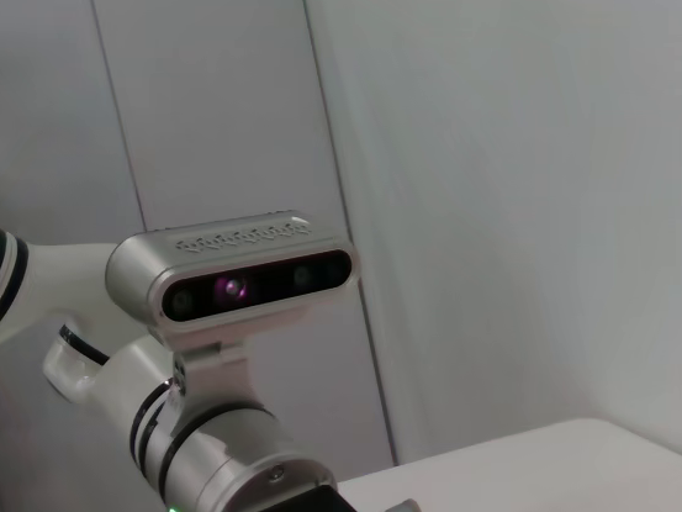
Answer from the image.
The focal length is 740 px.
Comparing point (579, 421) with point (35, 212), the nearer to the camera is point (579, 421).
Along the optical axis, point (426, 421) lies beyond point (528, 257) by 32.8 cm.
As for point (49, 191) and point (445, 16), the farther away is point (49, 191).
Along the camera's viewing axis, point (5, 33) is 109.7 cm out.
